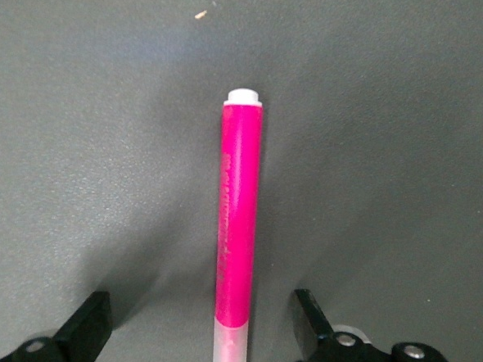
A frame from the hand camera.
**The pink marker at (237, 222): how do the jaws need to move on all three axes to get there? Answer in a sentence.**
My fingers reach the pink marker at (237, 222) once I move 0.016 metres to the right, 0.053 metres up and 0.031 metres back.

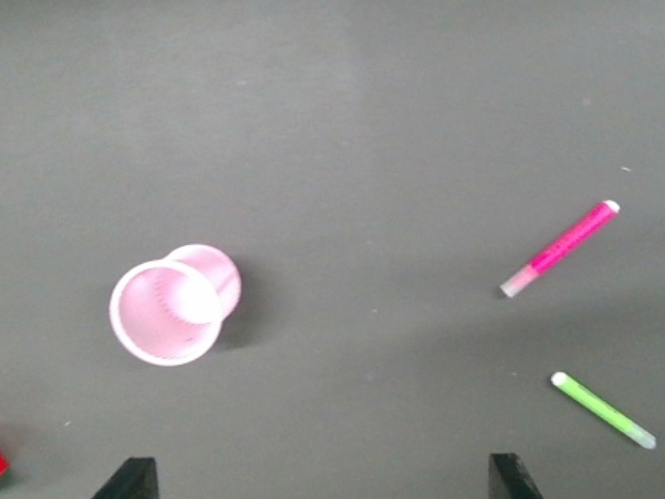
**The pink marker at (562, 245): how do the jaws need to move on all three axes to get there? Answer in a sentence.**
My fingers reach the pink marker at (562, 245) once I move 0.204 metres to the right, 0.061 metres up and 0.391 metres forward.

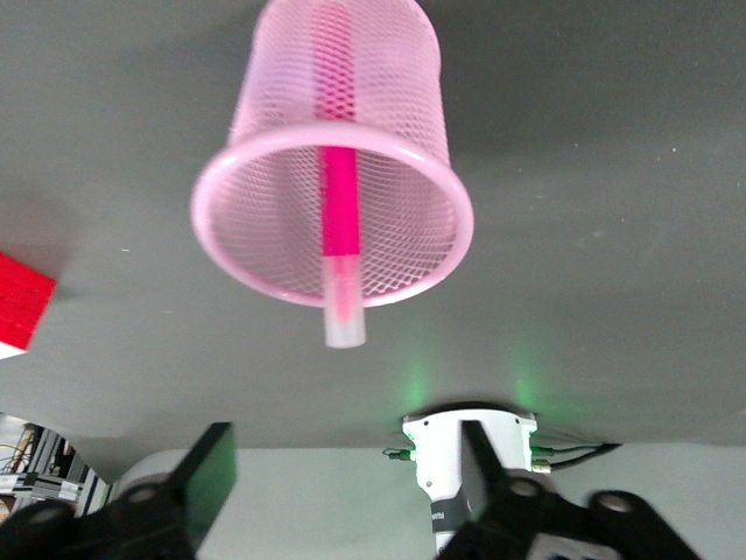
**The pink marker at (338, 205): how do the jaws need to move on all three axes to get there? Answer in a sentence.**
My fingers reach the pink marker at (338, 205) once I move 0.004 metres to the left, 0.091 metres up and 0.009 metres forward.

